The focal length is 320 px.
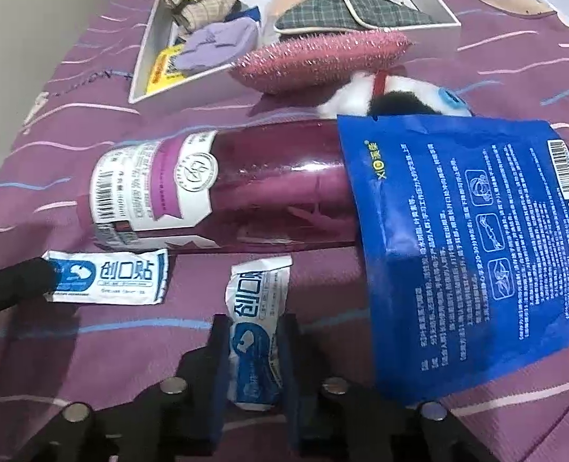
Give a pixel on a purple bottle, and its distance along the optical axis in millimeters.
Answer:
[214,192], 121 millimeters

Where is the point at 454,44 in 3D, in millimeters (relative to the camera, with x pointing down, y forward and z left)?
(-138, 188, -130)

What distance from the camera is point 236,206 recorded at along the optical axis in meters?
0.123

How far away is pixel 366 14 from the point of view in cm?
18.3

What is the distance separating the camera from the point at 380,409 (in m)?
0.067

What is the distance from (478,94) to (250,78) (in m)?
0.134

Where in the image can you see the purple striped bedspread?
[46, 392]

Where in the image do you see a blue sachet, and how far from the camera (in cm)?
(477,255), 9.2 cm

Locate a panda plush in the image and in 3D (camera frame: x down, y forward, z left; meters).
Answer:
(393, 98), at (-0.053, 0.117, -0.044)

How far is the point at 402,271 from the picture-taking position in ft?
0.304

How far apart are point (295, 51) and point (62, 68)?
34.3 cm

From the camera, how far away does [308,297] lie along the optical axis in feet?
0.408

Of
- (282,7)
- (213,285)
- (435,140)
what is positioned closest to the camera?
(435,140)

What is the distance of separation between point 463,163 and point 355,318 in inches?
2.70

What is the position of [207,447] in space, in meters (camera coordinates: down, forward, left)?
(0.048, 0.059, 0.016)

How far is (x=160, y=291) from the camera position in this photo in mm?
136

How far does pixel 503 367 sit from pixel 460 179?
0.217 feet

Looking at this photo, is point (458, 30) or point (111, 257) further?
point (458, 30)

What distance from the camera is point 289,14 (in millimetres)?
189

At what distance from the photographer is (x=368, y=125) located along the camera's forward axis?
104 millimetres

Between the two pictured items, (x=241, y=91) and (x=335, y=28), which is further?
(x=241, y=91)
